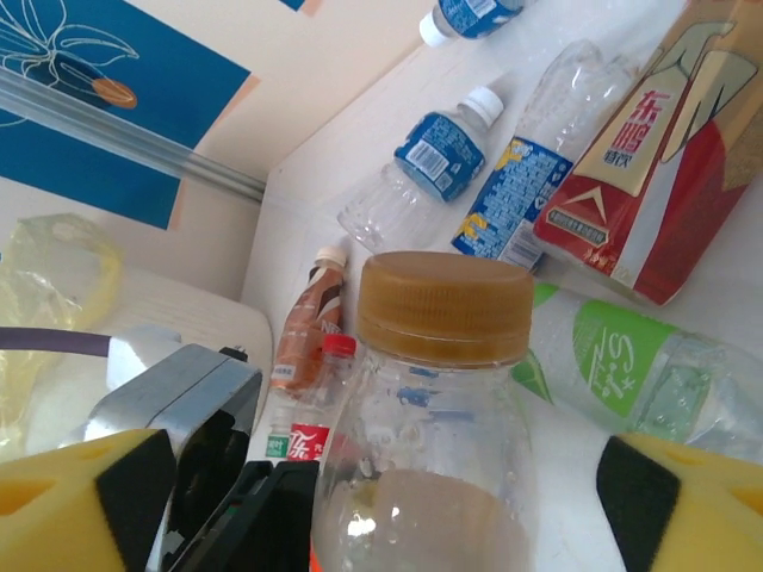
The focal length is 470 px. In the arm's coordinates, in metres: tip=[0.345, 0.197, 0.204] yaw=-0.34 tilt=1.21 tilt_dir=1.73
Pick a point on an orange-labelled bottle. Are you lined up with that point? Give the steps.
Orange-labelled bottle: pixel (434, 395)
Going straight down, the gripper lands at: (461, 463)
Offset right in the image ≈ 0.001 m
Offset up in the image ≈ 0.014 m
Image right, in the arm's axes = (cos(yaw), sin(yaw)) = (cos(-0.34), sin(-0.34)) = (0.943, -0.333)
Image up, in the arm's axes = (-sin(yaw), cos(yaw)) = (0.333, 0.943)
Move = offset right × image right + offset up × image up = 0.001 × (0.943, -0.333) + 0.014 × (0.333, 0.943) = (0.006, 0.013) m
Goal = tip + move = (0.345, 0.197) + (0.006, 0.013) = (0.351, 0.210) m
Distance to move = √(0.006² + 0.013²) = 0.014 m
Lined up (within 0.02 m)? 0.014 < 0.02, so yes
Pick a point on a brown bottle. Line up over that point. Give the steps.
Brown bottle: pixel (312, 323)
Going straight down, the gripper lands at: (461, 463)
Offset right in the image ≈ -0.293 m
Offset up in the image ≈ 0.170 m
Image right, in the arm's axes = (cos(yaw), sin(yaw)) = (cos(-0.34), sin(-0.34)) = (0.943, -0.333)
Image up, in the arm's axes = (-sin(yaw), cos(yaw)) = (0.333, 0.943)
Move = offset right × image right + offset up × image up = -0.293 × (0.943, -0.333) + 0.170 × (0.333, 0.943) = (-0.220, 0.258) m
Goal = tip + move = (0.345, 0.197) + (-0.220, 0.258) = (0.125, 0.455) m
Distance to move = √((-0.220)² + 0.258²) = 0.339 m
Lined up to begin with (within 0.02 m)? 0.339 ≥ 0.02, so no
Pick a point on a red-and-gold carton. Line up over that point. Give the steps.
Red-and-gold carton: pixel (631, 180)
Going straight down, the gripper lands at: (461, 463)
Offset right in the image ≈ 0.020 m
Offset up in the image ≈ 0.126 m
Image right, in the arm's axes = (cos(yaw), sin(yaw)) = (cos(-0.34), sin(-0.34)) = (0.943, -0.333)
Image up, in the arm's axes = (-sin(yaw), cos(yaw)) = (0.333, 0.943)
Move = offset right × image right + offset up × image up = 0.020 × (0.943, -0.333) + 0.126 × (0.333, 0.943) = (0.061, 0.112) m
Goal = tip + move = (0.345, 0.197) + (0.061, 0.112) = (0.406, 0.309) m
Distance to move = √(0.061² + 0.112²) = 0.128 m
Lined up to begin with (within 0.02 m)? 0.128 ≥ 0.02, so no
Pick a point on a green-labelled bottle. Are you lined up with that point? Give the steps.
Green-labelled bottle: pixel (621, 359)
Going straight down, the gripper lands at: (461, 463)
Offset right in the image ≈ -0.008 m (measured parallel to the ground, though from here the point appears right of the landing spot)
Offset up in the image ≈ 0.051 m
Image right, in the arm's axes = (cos(yaw), sin(yaw)) = (cos(-0.34), sin(-0.34)) = (0.943, -0.333)
Image up, in the arm's axes = (-sin(yaw), cos(yaw)) = (0.333, 0.943)
Move = offset right × image right + offset up × image up = -0.008 × (0.943, -0.333) + 0.051 × (0.333, 0.943) = (0.009, 0.051) m
Goal = tip + move = (0.345, 0.197) + (0.009, 0.051) = (0.354, 0.248) m
Distance to move = √(0.009² + 0.051²) = 0.052 m
Lined up (within 0.02 m)? 0.052 ≥ 0.02, so no
